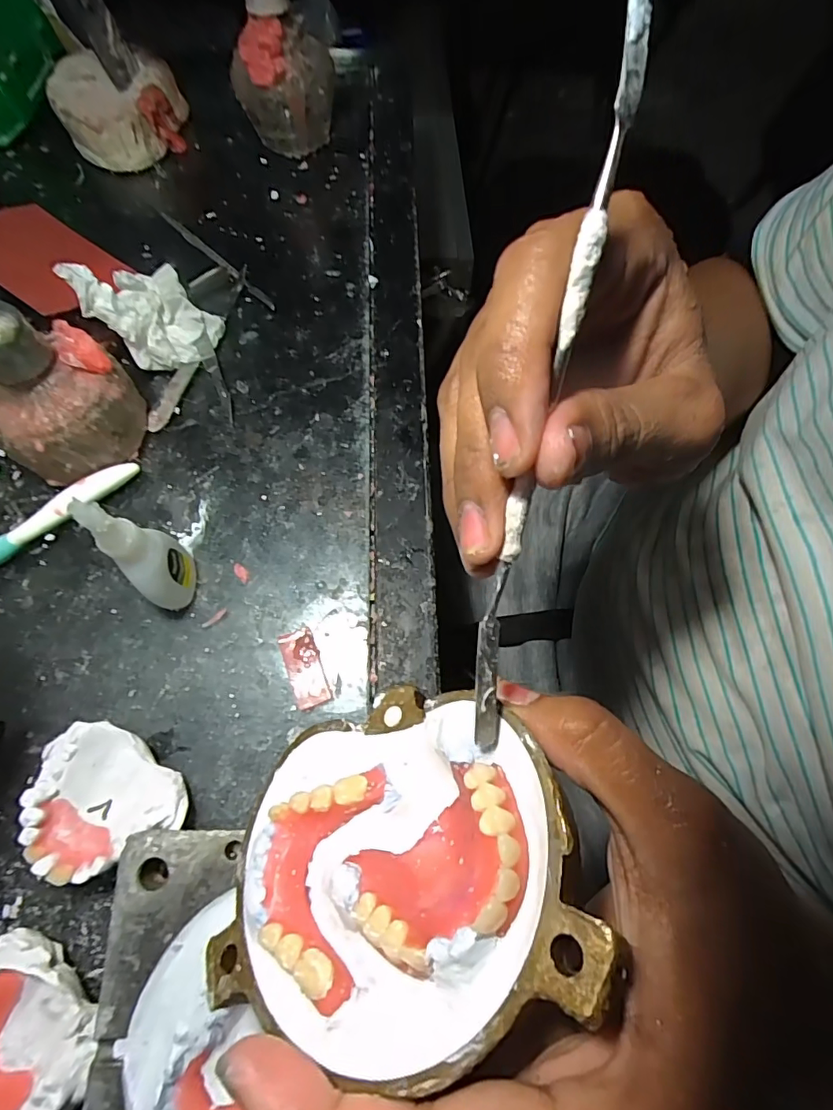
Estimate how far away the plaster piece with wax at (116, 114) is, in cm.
38.7
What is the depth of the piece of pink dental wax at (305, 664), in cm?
25.2
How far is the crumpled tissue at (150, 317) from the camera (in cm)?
30.1
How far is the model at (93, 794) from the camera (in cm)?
22.0
